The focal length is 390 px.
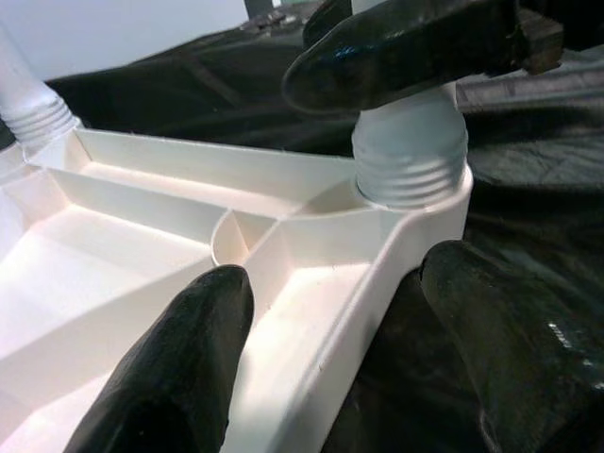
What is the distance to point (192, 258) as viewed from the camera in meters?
0.20

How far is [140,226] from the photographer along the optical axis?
22.5 centimetres

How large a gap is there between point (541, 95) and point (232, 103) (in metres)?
0.23

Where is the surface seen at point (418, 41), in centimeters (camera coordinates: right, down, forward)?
(3.1, -4.9, 10.1)

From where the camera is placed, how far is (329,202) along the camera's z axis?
0.19 metres

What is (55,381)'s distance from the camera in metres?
0.14

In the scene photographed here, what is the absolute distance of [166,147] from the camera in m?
0.25

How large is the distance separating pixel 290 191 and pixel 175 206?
0.06 m

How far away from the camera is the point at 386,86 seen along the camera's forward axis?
0.369 feet

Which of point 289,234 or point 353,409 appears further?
point 289,234

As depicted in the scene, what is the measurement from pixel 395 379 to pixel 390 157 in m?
0.08

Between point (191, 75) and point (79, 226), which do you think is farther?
point (191, 75)

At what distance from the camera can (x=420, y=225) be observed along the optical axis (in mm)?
152

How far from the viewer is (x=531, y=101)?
250 mm

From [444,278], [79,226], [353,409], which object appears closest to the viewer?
[444,278]

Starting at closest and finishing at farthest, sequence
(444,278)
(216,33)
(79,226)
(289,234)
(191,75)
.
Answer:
(444,278) < (289,234) < (79,226) < (191,75) < (216,33)

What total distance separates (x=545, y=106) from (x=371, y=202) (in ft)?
0.54

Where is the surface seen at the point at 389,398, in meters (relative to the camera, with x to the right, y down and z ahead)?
(0.028, 0.058, 0.126)

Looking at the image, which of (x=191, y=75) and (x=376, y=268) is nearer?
(x=376, y=268)

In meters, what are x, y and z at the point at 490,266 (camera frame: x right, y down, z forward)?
(0.039, 0.009, 0.079)

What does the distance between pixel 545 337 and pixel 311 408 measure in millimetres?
67

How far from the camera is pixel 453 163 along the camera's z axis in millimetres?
143

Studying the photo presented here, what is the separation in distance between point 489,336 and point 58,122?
0.32m
